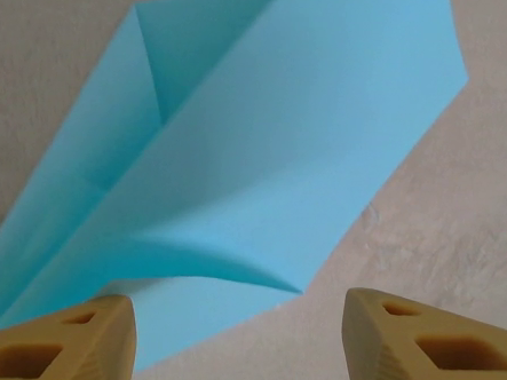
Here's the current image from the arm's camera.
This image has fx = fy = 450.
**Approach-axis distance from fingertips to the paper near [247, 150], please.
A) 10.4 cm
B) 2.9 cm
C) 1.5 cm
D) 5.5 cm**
D

